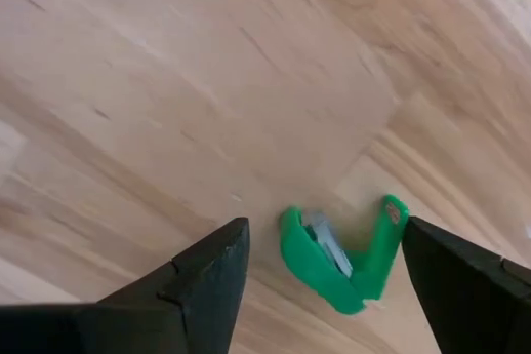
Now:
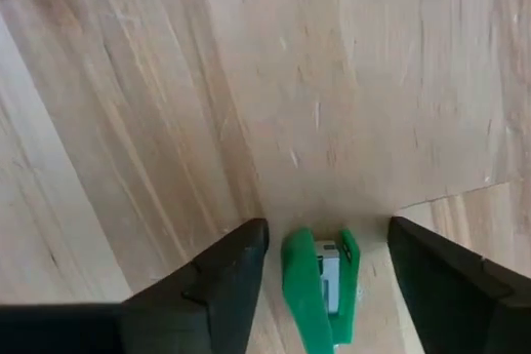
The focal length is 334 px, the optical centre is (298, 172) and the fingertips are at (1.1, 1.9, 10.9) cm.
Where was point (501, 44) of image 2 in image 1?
out of view
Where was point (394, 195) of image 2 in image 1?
[328, 172]
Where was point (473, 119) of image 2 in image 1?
[343, 67]
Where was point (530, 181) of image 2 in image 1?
[434, 75]
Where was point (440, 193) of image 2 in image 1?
[366, 139]
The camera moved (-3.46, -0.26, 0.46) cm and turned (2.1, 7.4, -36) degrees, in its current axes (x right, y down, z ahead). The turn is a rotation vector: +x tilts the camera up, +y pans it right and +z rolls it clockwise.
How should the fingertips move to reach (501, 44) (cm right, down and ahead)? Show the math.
In image 1: out of view, so can't triangulate
Estimated depth ≈ 9.0 cm
Right of the camera = (x − centre x) × depth / focal length = (501 − 298) × 9.0 / 334 = 5.5 cm
Down from the camera = (y − centre y) × depth / focal length = (44 − 172) × 9.0 / 334 = -3.4 cm
From the fingertips = (right, down, depth) − fingertips = (5.5, -3.4, 9.0) − (1.1, 1.9, 10.9) = (4.4, -5.3, -1.9) cm
Would closing now pinch that exact spot? no
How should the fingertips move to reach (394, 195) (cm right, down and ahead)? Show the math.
In image 1: (328, 172)
Lens distortion: small
Corrected for the turn = (328, 172) rotated by (-2.1, -7.4, 36) degrees = (278, 188)
Parallax in x = 278 − 394 = -116 px
Pixels from centre = 278 − 298 = -20 px
Depth = (focal length × move right − pixels from centre × move ahead) / parallax = (334 × (-3.46) − (-20) × 0.46) / (-116) = (-1155.64 − (-9.2)) / (-116) = -1146.44 / (-116) = 9.9 cm
Right of the camera = (x − centre x) × depth / focal length = (394 − 298) × 9.9 / 334 = 2.8 cm
Down from the camera = (y − centre y) × depth / focal length = (195 − 172) × 9.9 / 334 = 0.7 cm
From the fingertips = (right, down, depth) − fingertips = (2.8, 0.7, 9.9) − (1.1, 1.9, 10.9) = (1.7, -1.2, -1.0) cm
Would closing now pinch that exact spot? maybe
